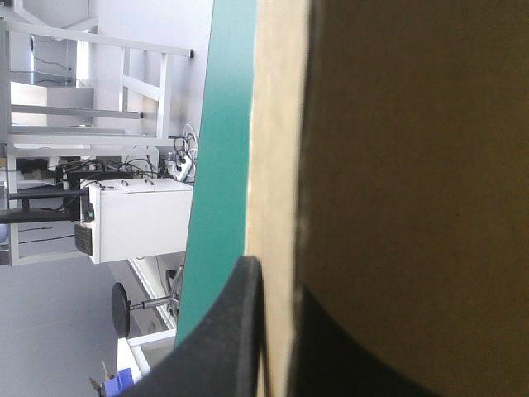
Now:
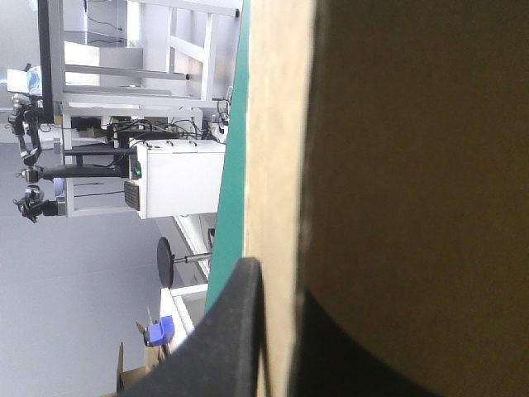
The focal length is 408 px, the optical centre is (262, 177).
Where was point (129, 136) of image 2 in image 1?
[80, 176]
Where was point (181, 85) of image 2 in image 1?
[135, 124]
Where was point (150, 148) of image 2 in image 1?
[103, 189]
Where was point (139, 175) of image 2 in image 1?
[91, 218]
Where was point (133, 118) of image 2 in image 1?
[84, 158]
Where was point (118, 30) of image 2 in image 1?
[67, 70]
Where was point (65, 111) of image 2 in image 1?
[10, 152]
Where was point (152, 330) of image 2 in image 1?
[108, 386]
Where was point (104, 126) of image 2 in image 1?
[52, 168]
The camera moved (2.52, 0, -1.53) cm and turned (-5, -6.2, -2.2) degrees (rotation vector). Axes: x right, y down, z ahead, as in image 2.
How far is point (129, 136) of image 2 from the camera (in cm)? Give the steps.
Same point in image 1: (80, 176)
Lens distortion: small
With the camera's turn undone = (80, 176) rotated by (5, 6.2, 2.2) degrees = (131, 135)
Disparity in x = 131 − 129 = 2 px, too small to triangulate
Depth by eye ≈ 298.8 cm
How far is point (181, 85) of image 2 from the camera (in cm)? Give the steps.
Same point in image 1: (135, 124)
Lens distortion: small
With the camera's turn undone = (135, 124) rotated by (5, 6.2, 2.2) degrees = (183, 85)
Disparity in x = 183 − 181 = 2 px, too small to triangulate
Depth by eye ≈ 338.3 cm
